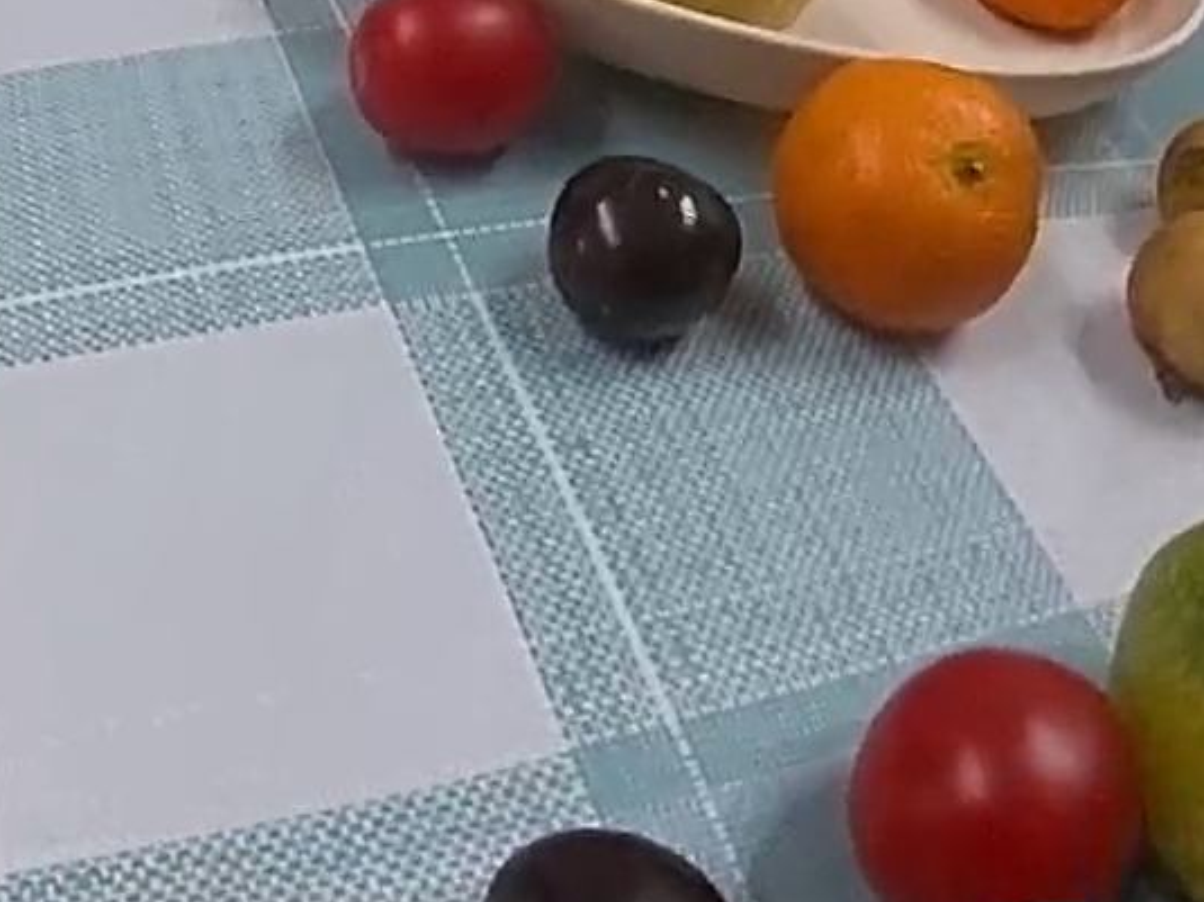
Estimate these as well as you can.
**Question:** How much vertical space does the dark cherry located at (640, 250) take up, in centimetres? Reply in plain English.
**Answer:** Its top is 2.2 cm up.

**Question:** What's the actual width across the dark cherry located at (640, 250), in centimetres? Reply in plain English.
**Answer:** Close to 2.6 cm.

